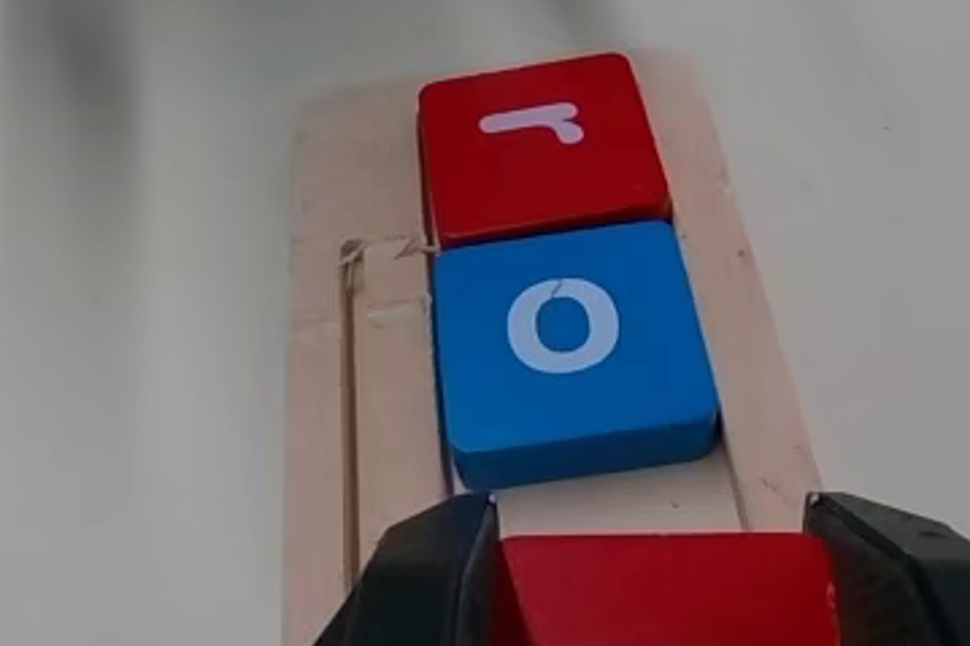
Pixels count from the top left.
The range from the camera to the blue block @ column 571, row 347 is 132 mm.
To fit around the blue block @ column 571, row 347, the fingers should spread 32 mm.
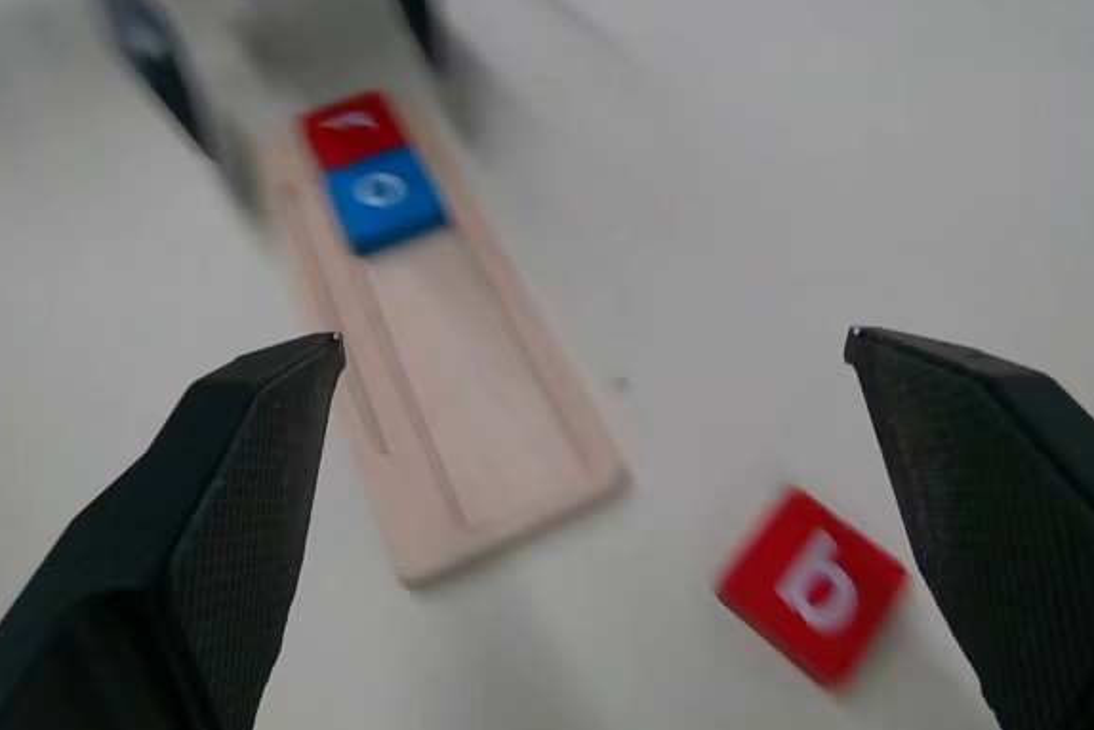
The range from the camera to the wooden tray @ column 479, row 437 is 203 mm.
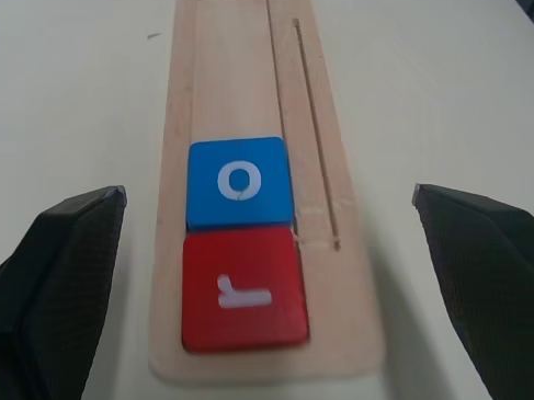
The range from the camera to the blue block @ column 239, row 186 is 130 mm.
